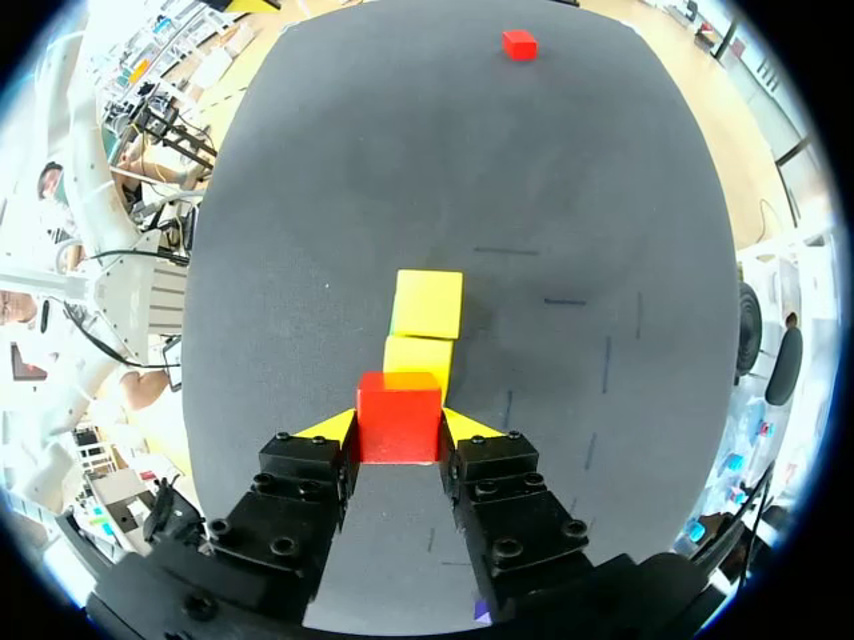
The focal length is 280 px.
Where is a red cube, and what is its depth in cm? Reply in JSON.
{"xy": [398, 410], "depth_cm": 9.3}
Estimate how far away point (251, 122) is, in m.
0.281
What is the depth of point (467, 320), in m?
0.211
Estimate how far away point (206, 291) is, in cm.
27.1
